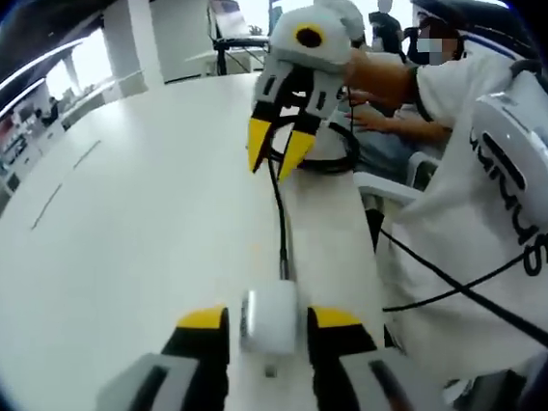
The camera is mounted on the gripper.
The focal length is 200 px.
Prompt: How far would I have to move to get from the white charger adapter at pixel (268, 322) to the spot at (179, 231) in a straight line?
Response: about 13.7 cm

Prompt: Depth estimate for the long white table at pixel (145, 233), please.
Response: about 18.7 cm

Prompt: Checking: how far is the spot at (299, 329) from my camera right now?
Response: about 13.1 cm

